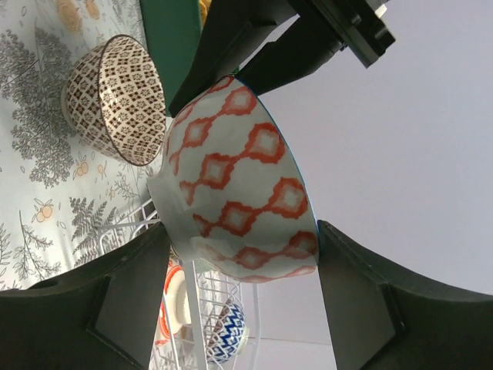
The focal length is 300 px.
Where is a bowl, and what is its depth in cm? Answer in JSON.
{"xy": [112, 92], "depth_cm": 31.4}
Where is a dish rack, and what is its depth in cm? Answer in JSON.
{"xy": [189, 358], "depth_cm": 55.9}
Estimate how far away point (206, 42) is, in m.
0.141
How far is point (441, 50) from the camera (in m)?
0.556
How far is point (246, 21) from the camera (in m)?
0.131
